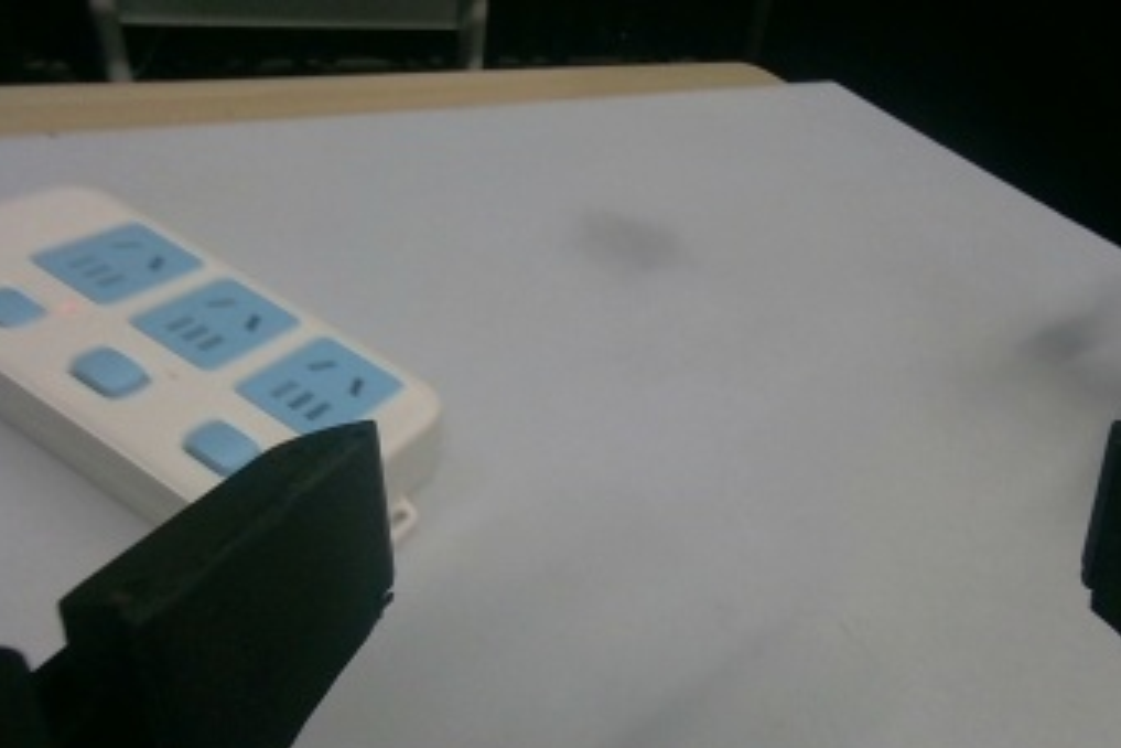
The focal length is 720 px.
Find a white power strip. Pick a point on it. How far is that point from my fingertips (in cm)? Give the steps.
Where the fingertips would meet: at (732, 445), depth ≈ 11.4 cm
White power strip: at (147, 362), depth ≈ 20.1 cm
Forward = object depth − fingertip depth = 20.1 − 11.4 = 8.7 cm
Right of the fingertips ≈ -15.8 cm
Down from the fingertips ≈ -1.7 cm
Straight-line distance = √(forward² + right² + down²) = √(8.7² + (-15.8)² + (-1.7)²) = 18.1 cm
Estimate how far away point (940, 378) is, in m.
0.36
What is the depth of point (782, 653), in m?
0.22
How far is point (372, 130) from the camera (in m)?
0.39
